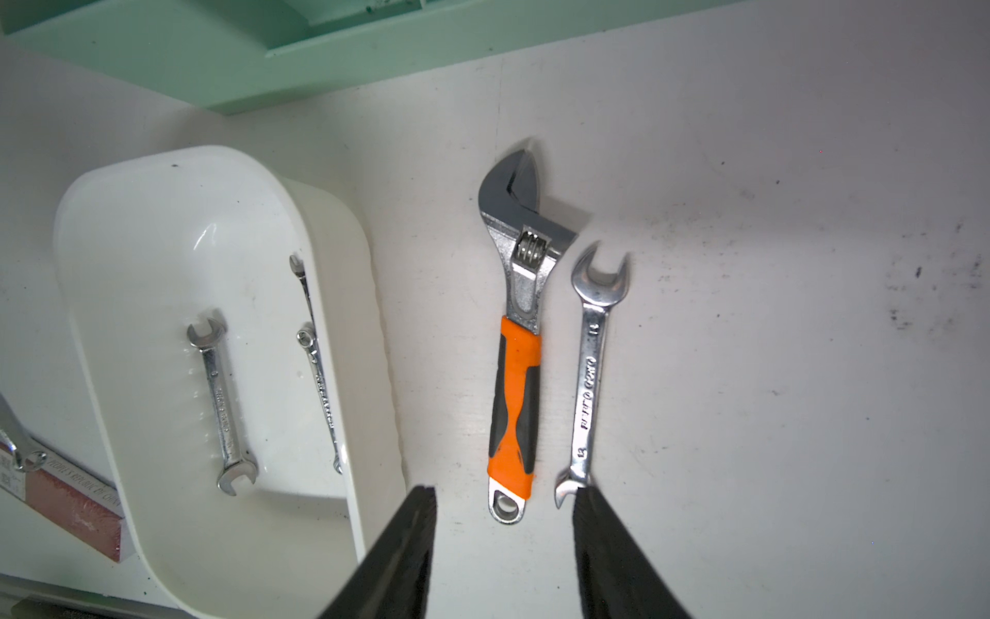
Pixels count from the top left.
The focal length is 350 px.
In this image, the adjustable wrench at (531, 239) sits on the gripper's right.
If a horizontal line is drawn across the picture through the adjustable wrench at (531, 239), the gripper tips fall below it.
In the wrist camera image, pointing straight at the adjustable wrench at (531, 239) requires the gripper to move up.
